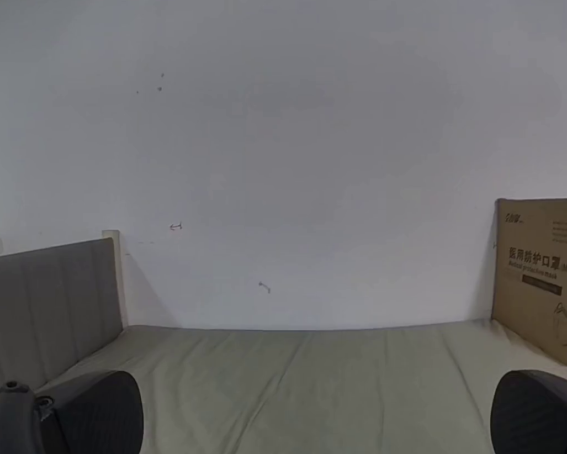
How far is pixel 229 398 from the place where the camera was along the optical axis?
26.52 inches

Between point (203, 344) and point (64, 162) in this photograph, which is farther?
point (64, 162)

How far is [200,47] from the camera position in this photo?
43.44 inches

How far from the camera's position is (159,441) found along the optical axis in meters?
0.499

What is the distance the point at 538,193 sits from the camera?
3.404ft

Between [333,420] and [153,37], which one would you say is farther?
[153,37]

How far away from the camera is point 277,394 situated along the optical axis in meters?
0.695

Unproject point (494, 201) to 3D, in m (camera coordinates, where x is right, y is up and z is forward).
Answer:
(0.838, 0.103, 1.063)

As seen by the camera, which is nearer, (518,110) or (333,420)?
(333,420)

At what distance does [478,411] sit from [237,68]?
1313mm

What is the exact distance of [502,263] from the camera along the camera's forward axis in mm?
1031

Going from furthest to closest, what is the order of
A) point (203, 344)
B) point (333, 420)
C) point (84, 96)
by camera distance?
point (84, 96) → point (203, 344) → point (333, 420)

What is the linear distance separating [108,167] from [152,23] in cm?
64.5

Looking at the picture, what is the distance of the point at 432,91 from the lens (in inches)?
41.64

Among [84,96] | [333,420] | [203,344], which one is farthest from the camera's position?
[84,96]

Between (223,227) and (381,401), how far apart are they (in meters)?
0.780

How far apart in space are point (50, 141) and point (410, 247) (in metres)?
1.611

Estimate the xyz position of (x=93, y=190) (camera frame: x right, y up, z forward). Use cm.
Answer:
(-79.5, 15.1, 116.0)

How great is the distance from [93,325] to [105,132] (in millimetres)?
755

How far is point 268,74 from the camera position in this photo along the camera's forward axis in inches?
43.07

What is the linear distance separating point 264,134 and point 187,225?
435mm

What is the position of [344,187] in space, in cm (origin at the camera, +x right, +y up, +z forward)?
(21.7, 14.2, 110.0)

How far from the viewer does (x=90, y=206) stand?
1.164m
